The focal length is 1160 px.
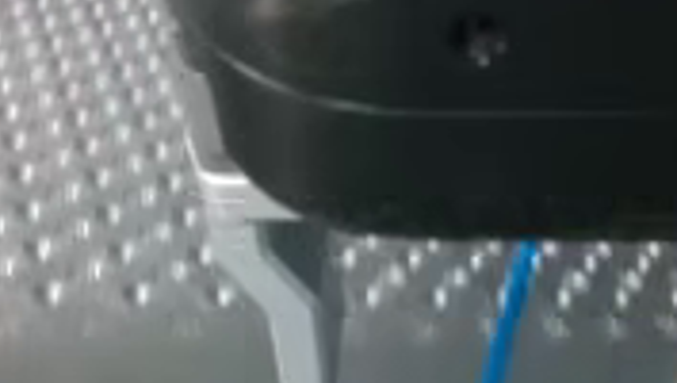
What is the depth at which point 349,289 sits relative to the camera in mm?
307

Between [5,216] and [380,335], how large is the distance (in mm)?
100

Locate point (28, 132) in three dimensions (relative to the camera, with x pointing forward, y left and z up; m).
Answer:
(0.352, 0.089, 0.016)

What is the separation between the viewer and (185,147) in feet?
1.196

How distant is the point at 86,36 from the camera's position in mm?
433

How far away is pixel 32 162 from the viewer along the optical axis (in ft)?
1.100

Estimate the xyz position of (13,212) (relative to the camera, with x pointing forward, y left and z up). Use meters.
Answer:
(0.308, 0.082, -0.006)

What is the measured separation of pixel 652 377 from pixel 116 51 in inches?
8.92

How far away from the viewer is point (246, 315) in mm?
285

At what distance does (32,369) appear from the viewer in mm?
250

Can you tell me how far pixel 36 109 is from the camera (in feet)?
1.206

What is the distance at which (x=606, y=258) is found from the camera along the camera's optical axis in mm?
356

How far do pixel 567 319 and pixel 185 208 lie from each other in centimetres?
11.1

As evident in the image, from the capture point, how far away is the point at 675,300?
1.111 feet

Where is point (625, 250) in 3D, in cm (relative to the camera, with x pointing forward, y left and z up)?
(36.3, -9.1, -1.8)
